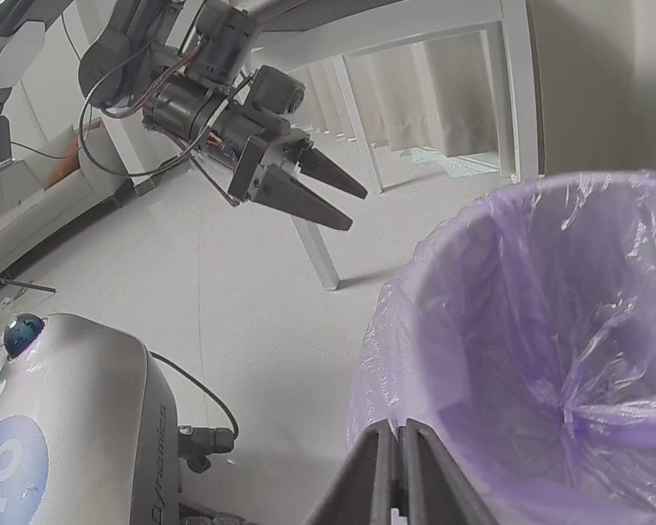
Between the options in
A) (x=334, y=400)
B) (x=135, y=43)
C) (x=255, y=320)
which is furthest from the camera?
(x=255, y=320)

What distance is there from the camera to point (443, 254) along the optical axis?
164 mm

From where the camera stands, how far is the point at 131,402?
19.7cm

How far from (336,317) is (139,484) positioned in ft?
1.258

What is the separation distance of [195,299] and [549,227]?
72.0cm

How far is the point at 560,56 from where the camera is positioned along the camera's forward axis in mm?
357

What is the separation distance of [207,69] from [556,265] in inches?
11.96

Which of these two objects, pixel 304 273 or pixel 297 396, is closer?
pixel 297 396

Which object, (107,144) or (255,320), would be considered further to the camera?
(107,144)

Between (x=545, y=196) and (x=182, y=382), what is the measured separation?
57.0 centimetres

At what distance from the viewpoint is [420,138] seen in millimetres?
949

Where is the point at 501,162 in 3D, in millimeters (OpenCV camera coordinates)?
(400, -239, 662)

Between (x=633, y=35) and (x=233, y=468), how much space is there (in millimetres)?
806

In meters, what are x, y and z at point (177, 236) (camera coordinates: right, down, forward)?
(-0.547, -0.091, 1.146)

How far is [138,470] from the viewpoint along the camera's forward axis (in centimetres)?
15.8

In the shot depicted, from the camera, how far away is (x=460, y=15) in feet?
0.839

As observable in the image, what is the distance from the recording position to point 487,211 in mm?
177

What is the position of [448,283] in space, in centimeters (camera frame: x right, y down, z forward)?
(6.3, 1.1, 16.0)

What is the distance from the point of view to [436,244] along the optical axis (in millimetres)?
168

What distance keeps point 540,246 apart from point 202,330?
602 millimetres

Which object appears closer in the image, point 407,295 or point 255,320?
point 407,295

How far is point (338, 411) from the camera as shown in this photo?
0.371 metres

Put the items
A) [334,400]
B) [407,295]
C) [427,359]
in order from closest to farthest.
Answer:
1. [427,359]
2. [407,295]
3. [334,400]
